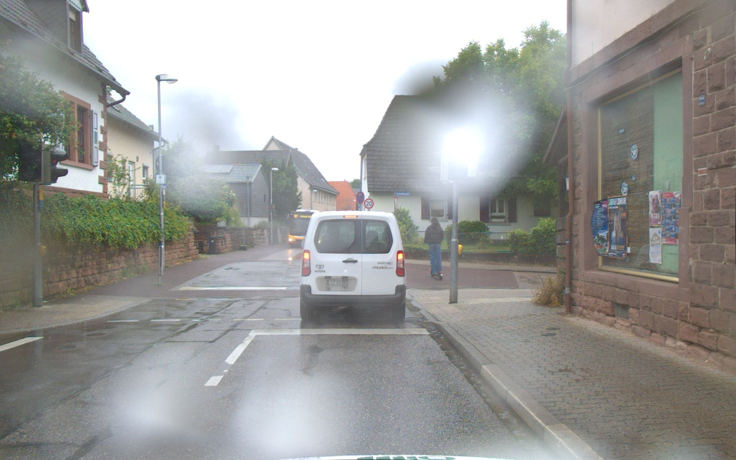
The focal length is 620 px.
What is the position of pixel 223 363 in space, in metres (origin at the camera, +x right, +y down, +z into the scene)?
(-1.70, 1.47, 6.97)

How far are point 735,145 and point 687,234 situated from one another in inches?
44.3

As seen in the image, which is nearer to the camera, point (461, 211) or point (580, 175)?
point (580, 175)

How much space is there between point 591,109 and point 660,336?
3.62 metres

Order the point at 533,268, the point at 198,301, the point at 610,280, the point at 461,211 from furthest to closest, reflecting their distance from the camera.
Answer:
the point at 461,211 > the point at 533,268 > the point at 198,301 > the point at 610,280

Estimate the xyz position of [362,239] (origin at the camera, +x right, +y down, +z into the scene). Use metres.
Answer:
(-0.18, 0.21, 9.99)

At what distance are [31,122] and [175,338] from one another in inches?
193

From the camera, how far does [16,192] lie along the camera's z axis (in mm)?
12711

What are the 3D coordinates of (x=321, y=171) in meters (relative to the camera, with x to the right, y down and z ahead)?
(-0.85, -0.85, 9.99)

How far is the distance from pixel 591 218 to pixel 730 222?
3401 mm

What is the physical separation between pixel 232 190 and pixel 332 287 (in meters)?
34.5

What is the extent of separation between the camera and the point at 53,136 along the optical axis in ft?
36.4

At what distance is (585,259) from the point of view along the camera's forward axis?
9.49 meters

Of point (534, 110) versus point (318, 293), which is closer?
point (318, 293)

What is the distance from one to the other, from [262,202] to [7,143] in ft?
150

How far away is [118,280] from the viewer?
1684 cm

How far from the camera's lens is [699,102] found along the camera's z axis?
657cm

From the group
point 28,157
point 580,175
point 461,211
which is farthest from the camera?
point 461,211

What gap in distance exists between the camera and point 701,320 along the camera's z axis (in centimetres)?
646

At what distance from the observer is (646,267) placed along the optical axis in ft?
27.0

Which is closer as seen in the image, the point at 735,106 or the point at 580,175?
the point at 735,106

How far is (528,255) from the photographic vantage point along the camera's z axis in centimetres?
2584

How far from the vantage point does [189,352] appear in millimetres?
7683
